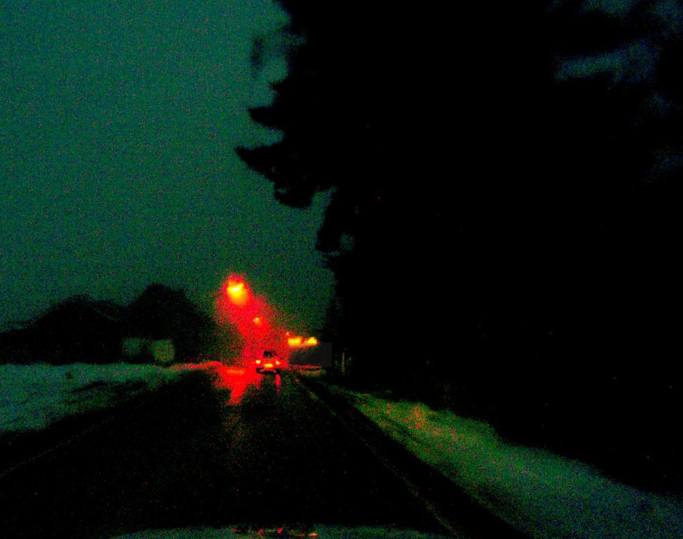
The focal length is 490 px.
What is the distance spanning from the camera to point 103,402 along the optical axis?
11008 millimetres

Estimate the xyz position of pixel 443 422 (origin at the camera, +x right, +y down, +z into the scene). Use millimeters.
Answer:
(1668, 2521, 8107)

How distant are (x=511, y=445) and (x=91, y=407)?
8763 mm

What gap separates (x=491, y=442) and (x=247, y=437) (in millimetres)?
3591

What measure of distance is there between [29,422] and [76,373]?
9.66ft

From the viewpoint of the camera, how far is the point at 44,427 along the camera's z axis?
7570mm

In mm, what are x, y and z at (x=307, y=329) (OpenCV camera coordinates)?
(-2263, 3993, 31845)

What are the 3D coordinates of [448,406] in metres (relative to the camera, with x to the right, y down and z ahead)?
(2.01, 2.61, 9.40)

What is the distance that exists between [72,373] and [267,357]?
19699 mm

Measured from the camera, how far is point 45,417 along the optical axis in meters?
8.07

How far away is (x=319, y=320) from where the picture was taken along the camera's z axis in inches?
1260

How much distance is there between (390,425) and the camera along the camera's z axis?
8448 mm

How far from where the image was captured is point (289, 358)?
103 ft

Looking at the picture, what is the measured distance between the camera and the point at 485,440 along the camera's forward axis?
6.79 meters

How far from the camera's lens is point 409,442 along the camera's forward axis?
6996mm

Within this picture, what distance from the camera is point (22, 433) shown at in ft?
22.8
